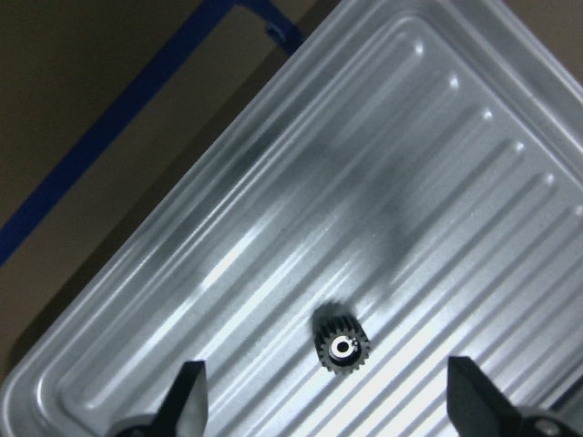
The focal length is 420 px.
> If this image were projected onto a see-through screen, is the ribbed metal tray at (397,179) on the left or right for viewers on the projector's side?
Right.
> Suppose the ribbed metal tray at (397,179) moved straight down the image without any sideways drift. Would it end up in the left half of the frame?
No.
